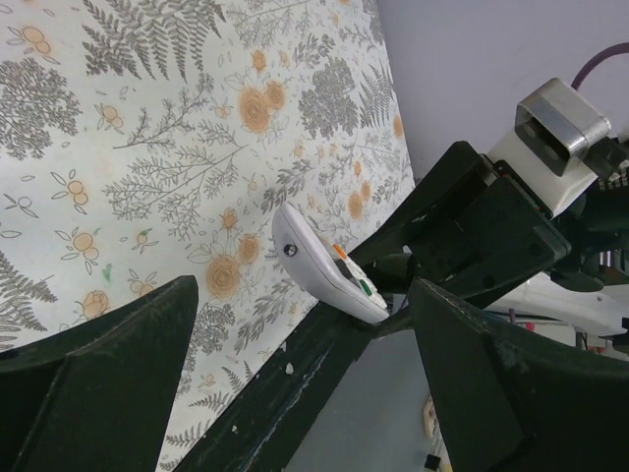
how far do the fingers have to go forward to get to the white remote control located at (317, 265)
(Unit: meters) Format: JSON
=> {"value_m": 0.012}
